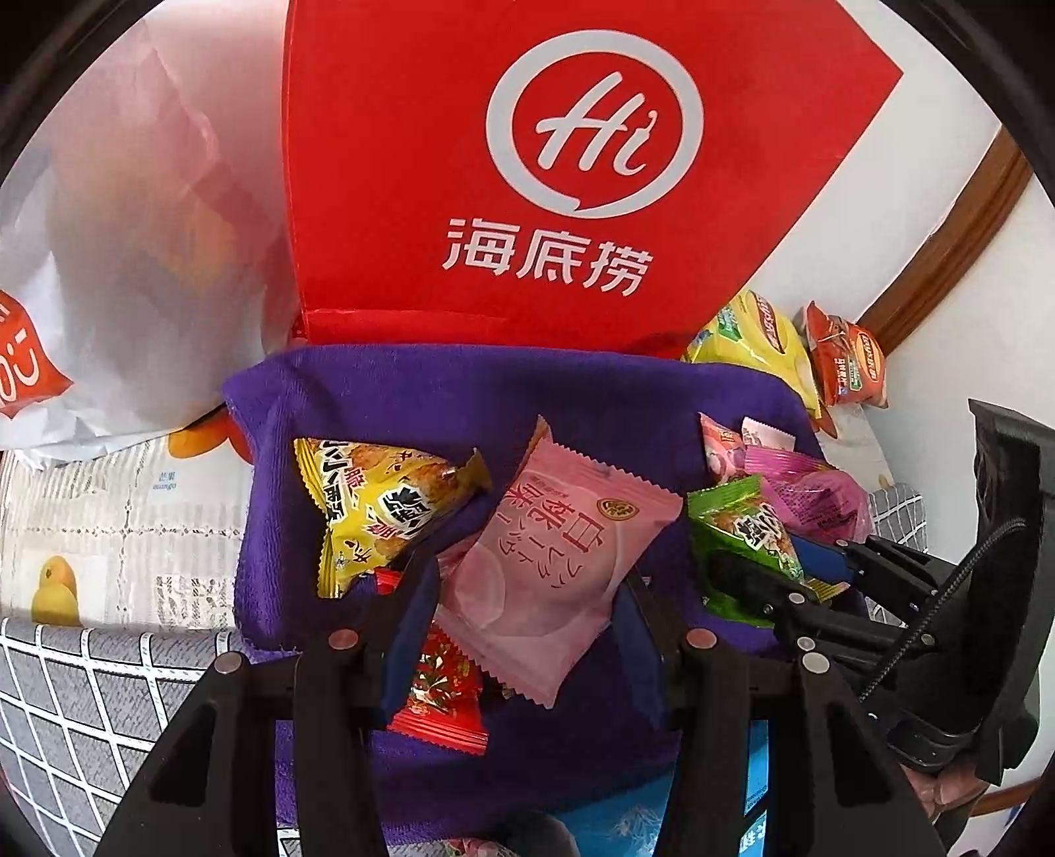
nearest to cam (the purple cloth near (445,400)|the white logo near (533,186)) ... The white logo.
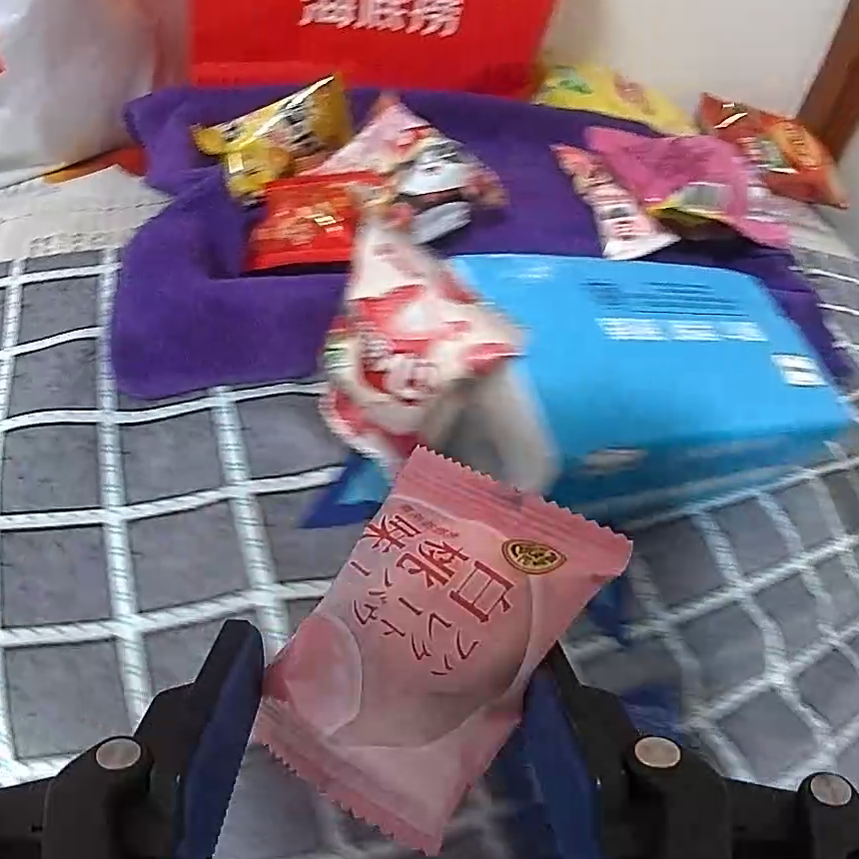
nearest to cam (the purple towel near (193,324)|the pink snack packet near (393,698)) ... The pink snack packet.
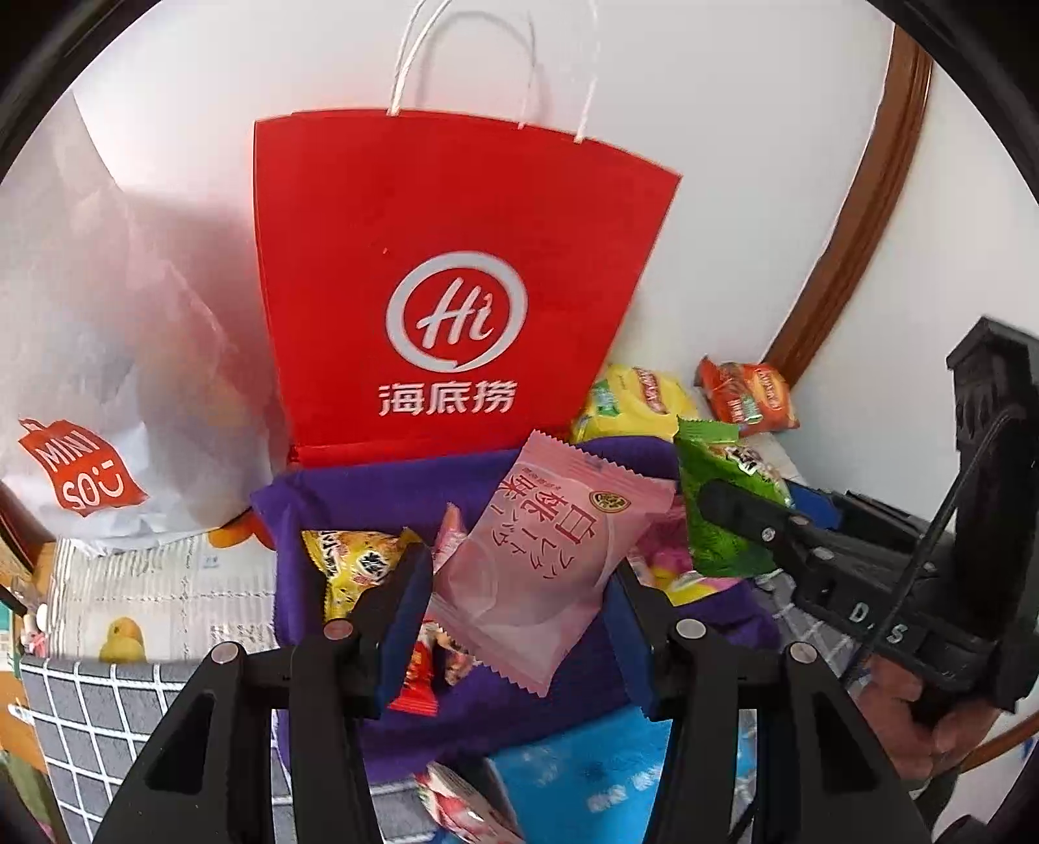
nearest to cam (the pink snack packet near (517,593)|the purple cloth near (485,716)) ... The pink snack packet.
